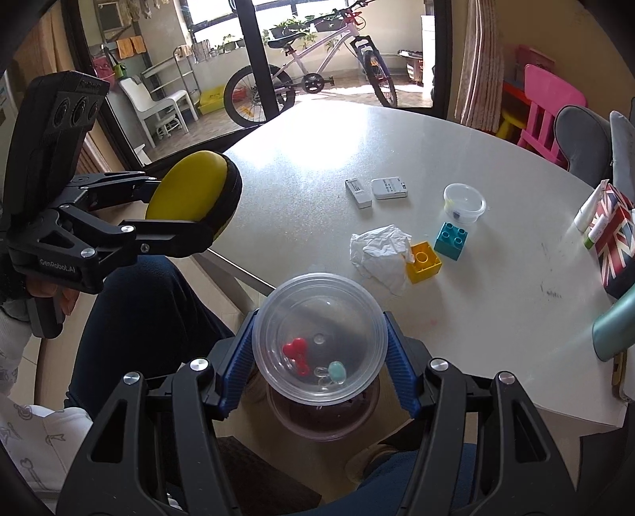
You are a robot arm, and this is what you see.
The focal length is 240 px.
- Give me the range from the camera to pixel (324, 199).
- Roughly 33.4 cm.
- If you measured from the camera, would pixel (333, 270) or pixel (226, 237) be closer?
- Pixel (333, 270).
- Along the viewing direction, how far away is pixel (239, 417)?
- Roughly 55.3 cm.
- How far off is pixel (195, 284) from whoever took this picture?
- Roughly 86.9 cm.
